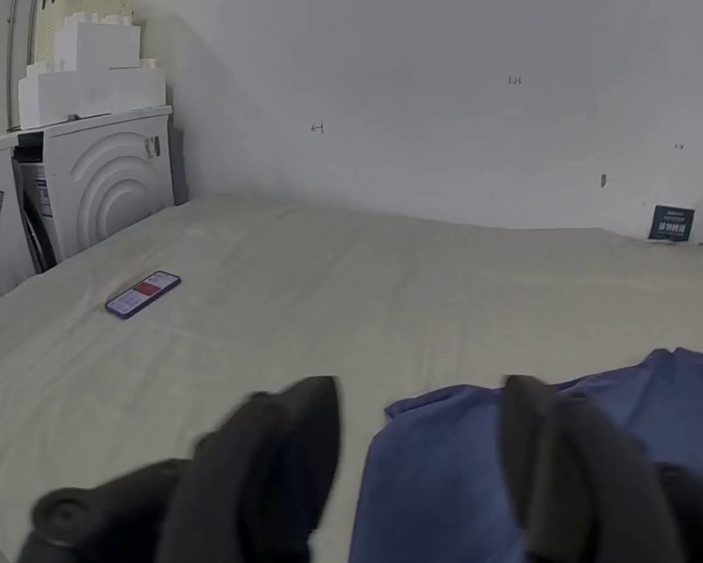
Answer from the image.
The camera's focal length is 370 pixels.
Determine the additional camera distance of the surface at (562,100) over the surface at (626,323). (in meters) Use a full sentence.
The front-to-back separation from the surface at (626,323) back to the surface at (562,100) is 0.331 m.

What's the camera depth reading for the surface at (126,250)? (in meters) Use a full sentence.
The z-distance from the camera to the surface at (126,250) is 0.879 m.

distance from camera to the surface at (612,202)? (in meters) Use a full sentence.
In camera coordinates, the surface at (612,202) has a depth of 0.983 m.

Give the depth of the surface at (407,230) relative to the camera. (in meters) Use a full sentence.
The surface at (407,230) has a depth from the camera of 1.030 m.

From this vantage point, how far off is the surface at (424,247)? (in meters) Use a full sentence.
Relative to the camera, the surface at (424,247) sits at a depth of 0.920 m.

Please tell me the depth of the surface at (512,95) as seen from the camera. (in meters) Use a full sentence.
The surface at (512,95) is at a depth of 0.942 m.

